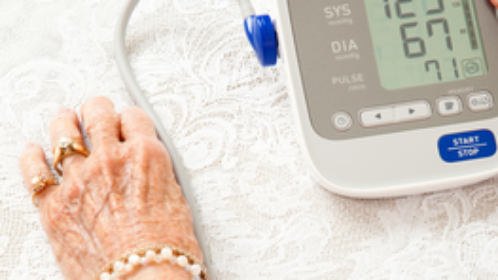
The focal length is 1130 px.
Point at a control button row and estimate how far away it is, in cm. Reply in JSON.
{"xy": [421, 110], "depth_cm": 61.7}
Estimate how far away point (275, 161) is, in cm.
62.6
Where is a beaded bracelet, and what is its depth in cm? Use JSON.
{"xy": [125, 269], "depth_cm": 57.1}
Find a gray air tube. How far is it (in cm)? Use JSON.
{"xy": [190, 193], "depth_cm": 61.2}
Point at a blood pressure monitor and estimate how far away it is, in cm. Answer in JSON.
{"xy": [398, 53], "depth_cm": 62.1}
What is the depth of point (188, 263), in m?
0.579
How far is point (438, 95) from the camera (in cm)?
62.0
